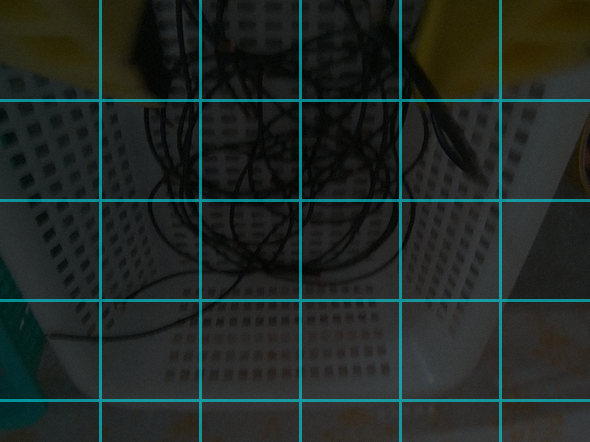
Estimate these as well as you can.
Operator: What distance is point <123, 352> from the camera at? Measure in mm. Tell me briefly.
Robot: The range from the camera to point <123, 352> is 250 millimetres.
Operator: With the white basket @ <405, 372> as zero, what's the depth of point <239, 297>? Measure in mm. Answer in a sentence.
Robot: How much farther point <239, 297> is than the white basket @ <405, 372> from the camera: 43 millimetres.
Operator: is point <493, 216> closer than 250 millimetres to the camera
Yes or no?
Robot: Yes
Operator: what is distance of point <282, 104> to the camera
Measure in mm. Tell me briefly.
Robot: The depth at point <282, 104> is 236 millimetres.
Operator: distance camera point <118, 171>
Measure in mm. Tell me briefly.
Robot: The camera sees point <118, 171> at a depth of 234 millimetres.
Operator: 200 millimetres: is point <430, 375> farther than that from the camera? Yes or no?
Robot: Yes
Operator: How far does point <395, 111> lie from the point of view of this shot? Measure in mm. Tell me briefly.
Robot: The camera sees point <395, 111> at a depth of 235 millimetres.
